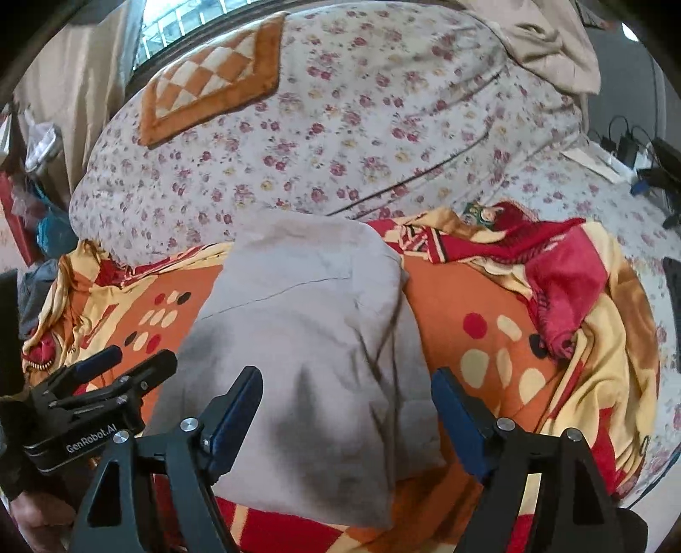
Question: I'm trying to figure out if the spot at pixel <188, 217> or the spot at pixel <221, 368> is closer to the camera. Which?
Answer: The spot at pixel <221, 368>.

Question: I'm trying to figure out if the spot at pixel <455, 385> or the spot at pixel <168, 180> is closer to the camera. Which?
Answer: The spot at pixel <455, 385>.

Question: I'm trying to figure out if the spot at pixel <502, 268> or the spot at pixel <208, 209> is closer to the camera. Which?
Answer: The spot at pixel <502, 268>.

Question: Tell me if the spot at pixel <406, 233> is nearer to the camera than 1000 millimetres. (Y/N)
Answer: Y.

